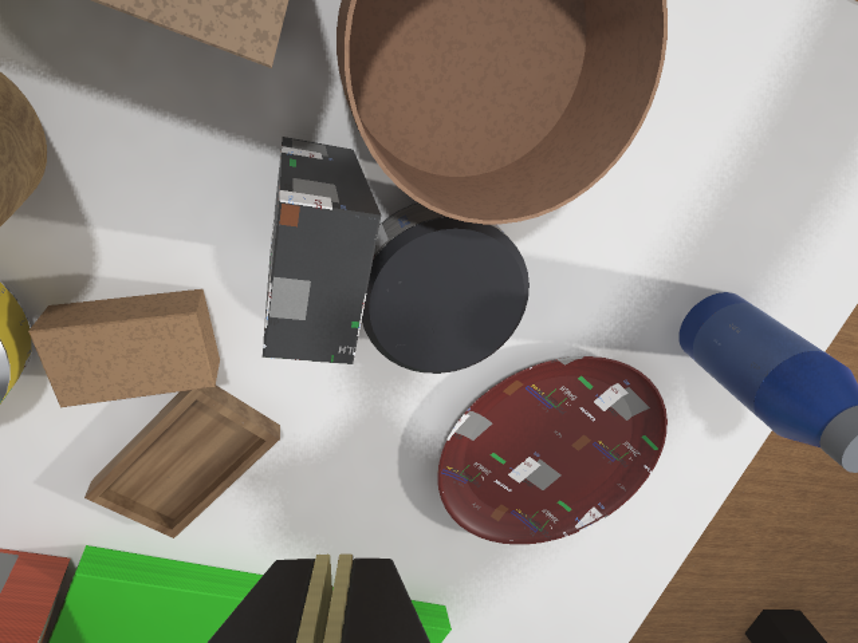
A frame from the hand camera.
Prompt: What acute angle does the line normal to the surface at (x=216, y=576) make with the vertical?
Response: About 90°.

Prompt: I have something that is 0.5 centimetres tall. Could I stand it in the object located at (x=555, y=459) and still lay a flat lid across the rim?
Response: Yep.

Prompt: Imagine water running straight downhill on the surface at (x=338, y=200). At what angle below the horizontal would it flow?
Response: About 90°.

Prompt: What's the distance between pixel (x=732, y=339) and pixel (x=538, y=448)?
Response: About 13.6 centimetres.

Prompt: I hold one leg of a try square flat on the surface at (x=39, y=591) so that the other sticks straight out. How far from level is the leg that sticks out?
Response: About 0°.

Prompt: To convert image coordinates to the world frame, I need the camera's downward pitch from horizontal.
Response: About 59°.

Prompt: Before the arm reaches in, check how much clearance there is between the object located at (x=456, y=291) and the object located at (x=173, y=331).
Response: About 7.4 centimetres.

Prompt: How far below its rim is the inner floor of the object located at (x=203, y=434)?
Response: About 0.8 centimetres.

